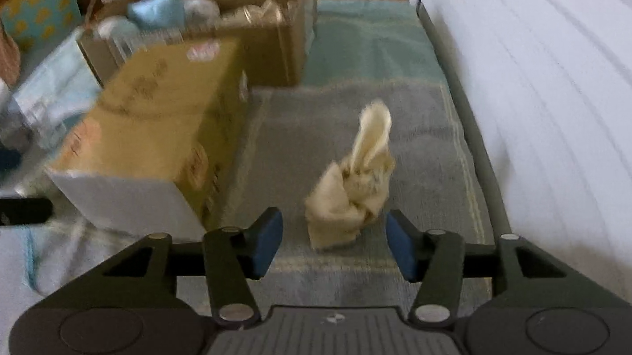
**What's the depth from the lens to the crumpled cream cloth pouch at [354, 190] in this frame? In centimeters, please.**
15.3 centimeters

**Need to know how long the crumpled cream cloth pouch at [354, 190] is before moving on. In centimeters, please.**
7.2 centimeters

